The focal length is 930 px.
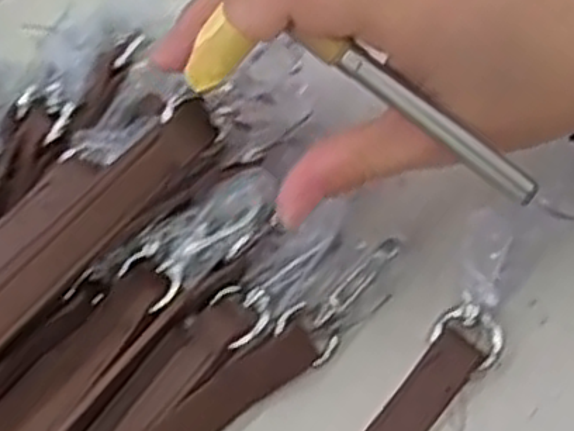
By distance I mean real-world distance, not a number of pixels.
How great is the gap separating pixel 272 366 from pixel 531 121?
11.6 centimetres

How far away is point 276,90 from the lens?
319 mm

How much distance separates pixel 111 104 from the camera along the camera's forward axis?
340mm

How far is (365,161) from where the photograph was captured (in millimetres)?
283

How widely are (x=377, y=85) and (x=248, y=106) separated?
0.200ft

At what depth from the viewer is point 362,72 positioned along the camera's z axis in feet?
0.88

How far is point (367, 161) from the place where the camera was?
0.28 m

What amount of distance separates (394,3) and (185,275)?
0.378 feet

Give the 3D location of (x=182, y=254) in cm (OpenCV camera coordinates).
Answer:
(-3.5, 1.3, 31.4)

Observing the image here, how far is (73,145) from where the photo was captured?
329 millimetres

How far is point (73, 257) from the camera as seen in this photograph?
0.32 meters

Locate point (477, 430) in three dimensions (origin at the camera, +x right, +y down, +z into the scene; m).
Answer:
(0.061, 0.068, 0.304)

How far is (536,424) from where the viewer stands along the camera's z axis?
0.30m

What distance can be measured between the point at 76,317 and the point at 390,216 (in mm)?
113

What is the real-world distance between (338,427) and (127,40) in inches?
6.36

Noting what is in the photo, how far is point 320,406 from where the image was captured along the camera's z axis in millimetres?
311

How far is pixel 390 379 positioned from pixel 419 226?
5.4cm

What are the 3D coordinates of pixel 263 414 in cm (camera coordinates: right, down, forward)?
(-0.7, 6.4, 30.9)
